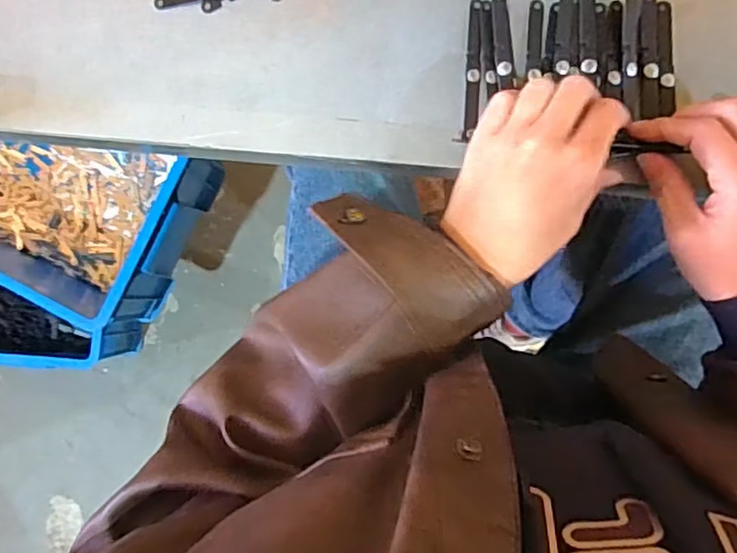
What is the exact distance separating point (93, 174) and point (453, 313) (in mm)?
863

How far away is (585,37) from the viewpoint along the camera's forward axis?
15.03 inches

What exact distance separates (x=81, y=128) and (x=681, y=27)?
375mm

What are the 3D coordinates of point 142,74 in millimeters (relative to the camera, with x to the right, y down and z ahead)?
(-149, -133, 386)

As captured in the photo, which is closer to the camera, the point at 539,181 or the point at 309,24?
the point at 539,181

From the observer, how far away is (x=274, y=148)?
38.6cm

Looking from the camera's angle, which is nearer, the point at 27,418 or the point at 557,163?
the point at 557,163

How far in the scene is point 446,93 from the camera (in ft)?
1.262

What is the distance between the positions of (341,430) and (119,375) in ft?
3.308

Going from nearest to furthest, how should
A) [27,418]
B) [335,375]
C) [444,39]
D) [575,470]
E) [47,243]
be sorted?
[575,470] < [335,375] < [444,39] < [47,243] < [27,418]

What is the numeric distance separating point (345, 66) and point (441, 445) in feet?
0.807

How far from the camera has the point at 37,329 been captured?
40.33 inches

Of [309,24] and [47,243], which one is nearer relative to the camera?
[309,24]

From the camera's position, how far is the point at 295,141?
15.17 inches

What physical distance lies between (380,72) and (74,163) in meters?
0.784

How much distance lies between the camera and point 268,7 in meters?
0.389

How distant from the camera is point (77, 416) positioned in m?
1.241

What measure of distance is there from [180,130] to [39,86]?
0.339 feet

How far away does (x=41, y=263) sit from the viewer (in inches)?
37.91

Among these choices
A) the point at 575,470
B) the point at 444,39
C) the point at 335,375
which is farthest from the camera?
the point at 444,39

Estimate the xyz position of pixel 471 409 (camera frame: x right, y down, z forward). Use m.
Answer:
(0.042, 0.055, 0.273)

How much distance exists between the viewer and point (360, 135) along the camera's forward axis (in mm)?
385

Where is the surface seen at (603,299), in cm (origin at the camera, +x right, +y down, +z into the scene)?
(22.0, 2.0, 62.6)
